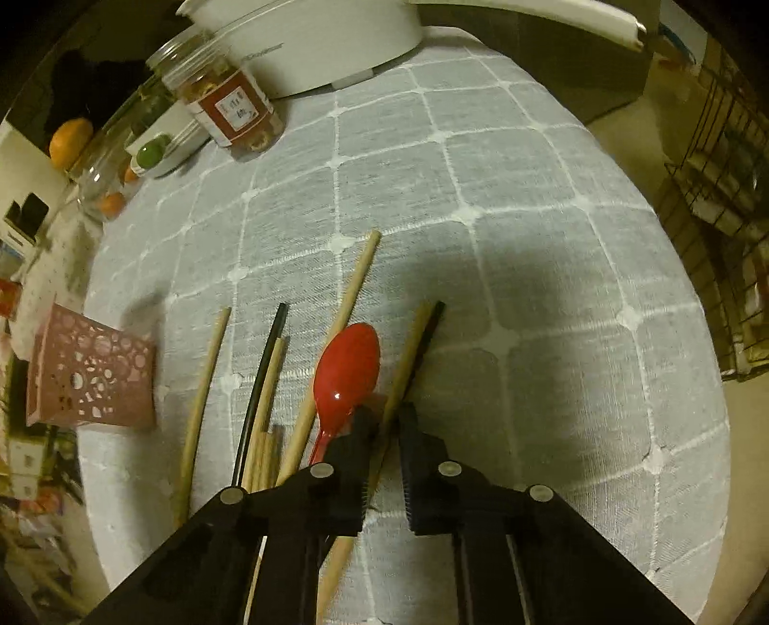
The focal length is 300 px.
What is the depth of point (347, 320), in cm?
14.3
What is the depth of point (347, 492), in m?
0.074
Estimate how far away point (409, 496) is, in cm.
7.5
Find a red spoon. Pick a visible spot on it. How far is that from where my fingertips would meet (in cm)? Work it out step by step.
Where the fingertips would meet: at (389, 420), depth ≈ 12.9 cm
Red spoon: at (348, 365), depth ≈ 12.3 cm
Forward = object depth - fingertip depth = 12.3 - 12.9 = -0.6 cm
Right of the fingertips ≈ -1.7 cm
Down from the fingertips ≈ -2.5 cm
Total distance = √(forward² + right² + down²) = √((-0.6)² + (-1.7)² + (-2.5)²) = 3.1 cm
